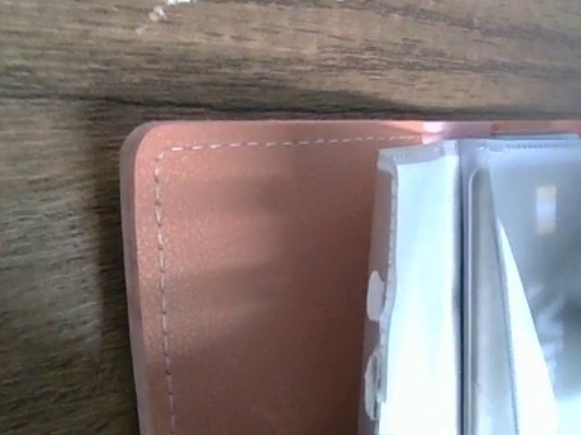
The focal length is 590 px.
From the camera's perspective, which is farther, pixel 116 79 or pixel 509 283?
pixel 509 283

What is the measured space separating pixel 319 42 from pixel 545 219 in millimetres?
70

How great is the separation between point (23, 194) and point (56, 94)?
0.043 feet

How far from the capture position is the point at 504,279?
0.408 ft

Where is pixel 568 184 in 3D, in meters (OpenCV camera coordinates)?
(0.069, -0.008, 0.143)

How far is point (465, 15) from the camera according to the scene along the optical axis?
138 millimetres

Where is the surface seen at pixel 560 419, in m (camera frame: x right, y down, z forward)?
(0.071, 0.053, 0.146)

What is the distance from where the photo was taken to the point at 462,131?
5.15 inches

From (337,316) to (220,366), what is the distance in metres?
0.03

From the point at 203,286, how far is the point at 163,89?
28mm

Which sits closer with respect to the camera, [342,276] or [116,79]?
[116,79]

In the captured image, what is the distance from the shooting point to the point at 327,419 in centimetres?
10.2

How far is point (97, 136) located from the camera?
78 millimetres

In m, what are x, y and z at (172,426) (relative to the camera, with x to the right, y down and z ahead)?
(-0.017, 0.029, 0.082)

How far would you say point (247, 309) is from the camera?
0.294 feet

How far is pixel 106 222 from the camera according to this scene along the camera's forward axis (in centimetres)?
7.9

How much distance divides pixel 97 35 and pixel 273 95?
30mm

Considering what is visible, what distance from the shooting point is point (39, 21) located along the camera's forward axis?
7.4 cm

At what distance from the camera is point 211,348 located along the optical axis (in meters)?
0.09

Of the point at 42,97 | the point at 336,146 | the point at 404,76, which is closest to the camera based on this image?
the point at 42,97

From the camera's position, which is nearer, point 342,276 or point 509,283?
point 342,276

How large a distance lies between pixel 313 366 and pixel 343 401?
0.01 meters

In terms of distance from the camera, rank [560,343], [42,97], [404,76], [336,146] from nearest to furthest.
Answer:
[42,97] → [336,146] → [404,76] → [560,343]
